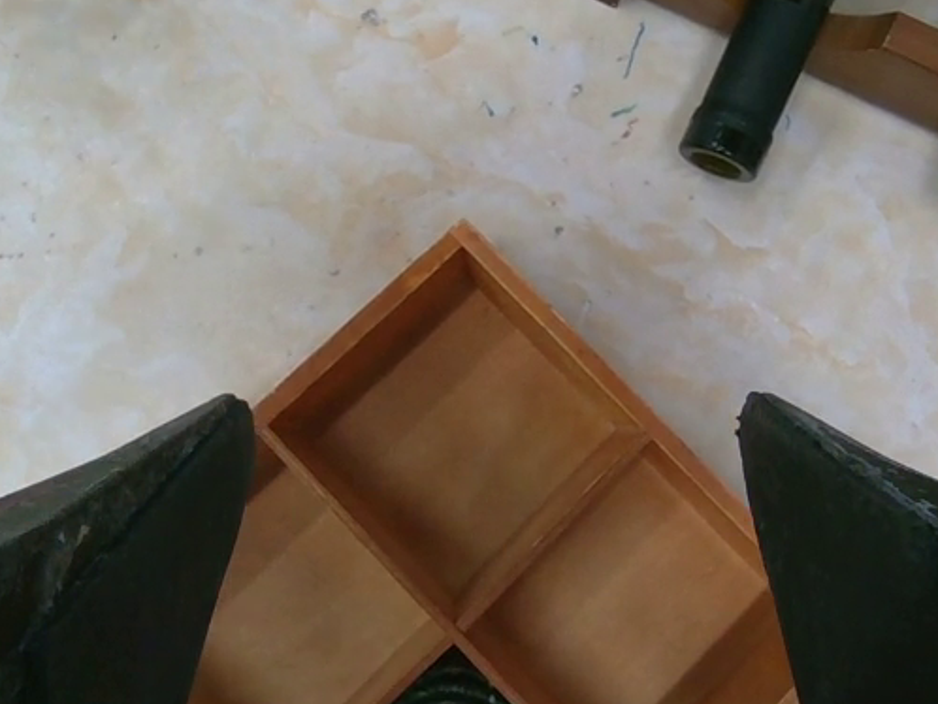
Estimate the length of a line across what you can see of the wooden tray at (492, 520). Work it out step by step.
Real size ≈ 12.8 cm
Edges: (491, 249), (491, 682)
Apparent size = 682 - 249 = 433 px
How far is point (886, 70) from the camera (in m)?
0.292
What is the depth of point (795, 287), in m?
0.308
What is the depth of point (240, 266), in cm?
29.8
